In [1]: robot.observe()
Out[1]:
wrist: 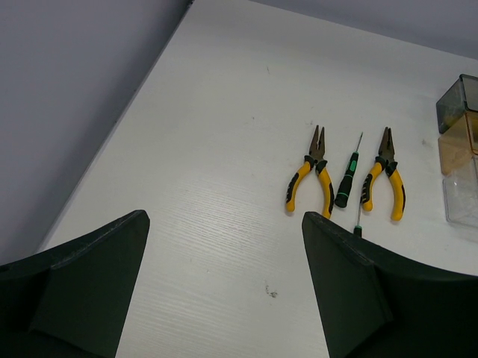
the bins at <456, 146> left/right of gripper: right
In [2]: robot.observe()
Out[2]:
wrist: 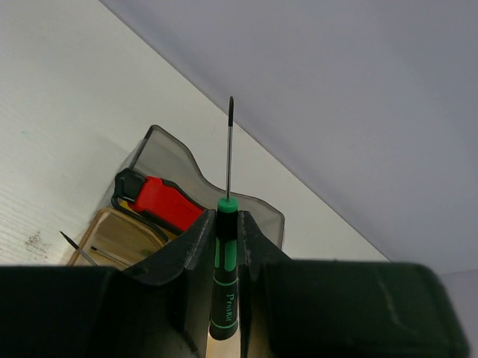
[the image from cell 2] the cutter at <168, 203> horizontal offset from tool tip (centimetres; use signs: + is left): 4.4
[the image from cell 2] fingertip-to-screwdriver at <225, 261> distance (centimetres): 2.3
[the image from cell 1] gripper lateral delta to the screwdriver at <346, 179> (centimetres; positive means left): -16.5
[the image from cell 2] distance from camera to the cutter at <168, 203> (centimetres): 21.3
